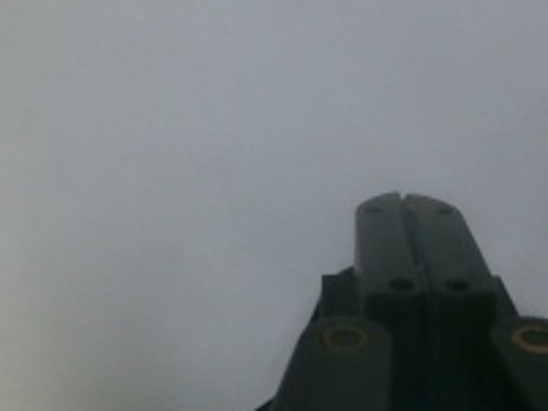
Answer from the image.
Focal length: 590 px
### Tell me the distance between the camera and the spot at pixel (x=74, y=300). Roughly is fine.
about 0.17 m

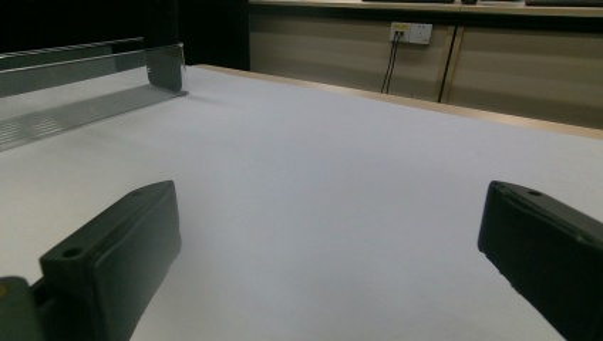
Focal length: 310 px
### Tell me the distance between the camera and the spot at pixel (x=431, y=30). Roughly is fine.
about 1.32 m

